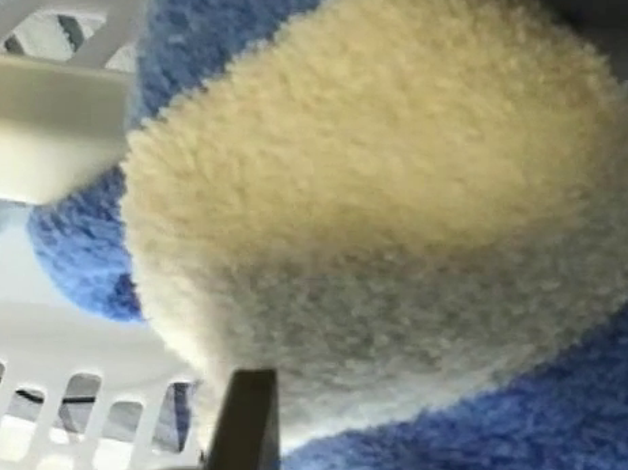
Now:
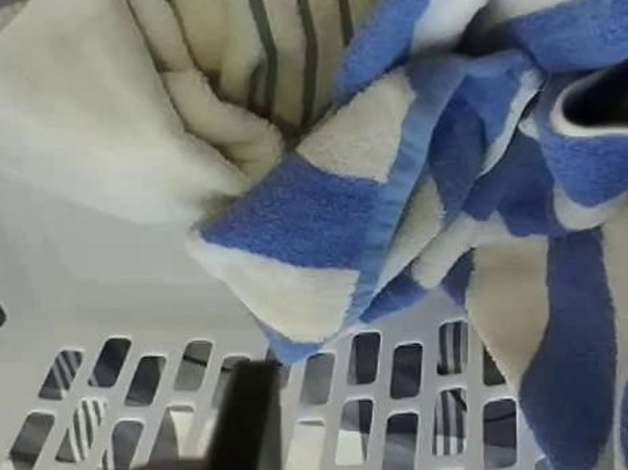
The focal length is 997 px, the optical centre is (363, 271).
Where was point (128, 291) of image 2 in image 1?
out of view
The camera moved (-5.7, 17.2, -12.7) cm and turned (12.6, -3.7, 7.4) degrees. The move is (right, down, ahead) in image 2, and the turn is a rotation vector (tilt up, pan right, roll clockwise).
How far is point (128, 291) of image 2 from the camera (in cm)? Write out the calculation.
Match in image 1: out of view, so can't triangulate
Depth by eye: about 75.1 cm
